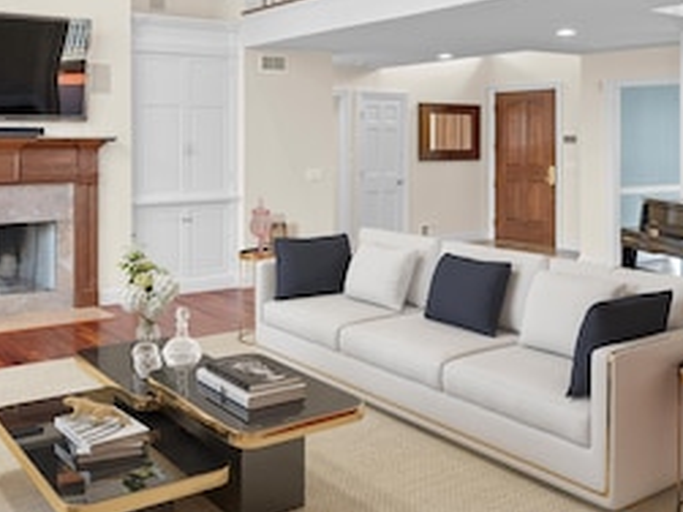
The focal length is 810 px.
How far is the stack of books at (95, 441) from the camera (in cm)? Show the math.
Opposite edges: (55, 433), (150, 430)
Real size ≈ 34.2 cm
Apparent size = √((150 - 55)² + (433 - 430)²) = 95 px
Depth = focal length · real size / apparent size = 810 · 34.2 / 95 = 291.6 cm
